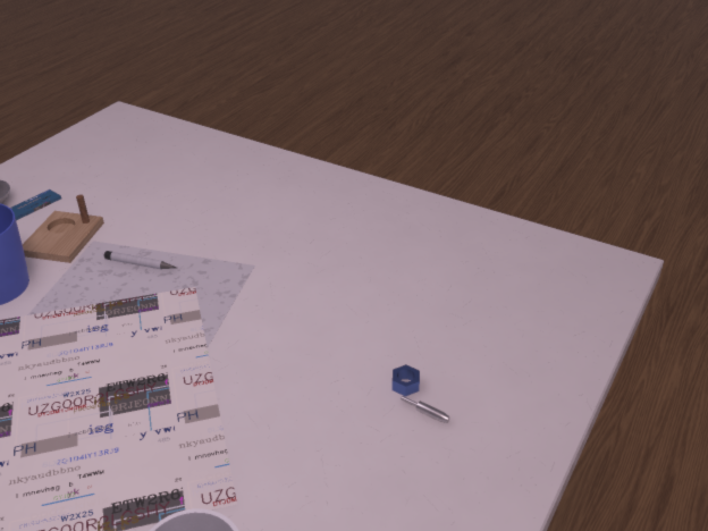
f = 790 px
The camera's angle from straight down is 53 deg.
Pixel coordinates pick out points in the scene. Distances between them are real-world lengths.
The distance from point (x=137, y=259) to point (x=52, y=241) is 4.4in.
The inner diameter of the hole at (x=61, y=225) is 1.3in.
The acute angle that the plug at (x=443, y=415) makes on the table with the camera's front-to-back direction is 56 deg.
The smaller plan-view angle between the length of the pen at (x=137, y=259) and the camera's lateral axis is 16 deg.
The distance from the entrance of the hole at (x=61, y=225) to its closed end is 0.3in.
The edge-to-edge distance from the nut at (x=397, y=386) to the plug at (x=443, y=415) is 0.2in.
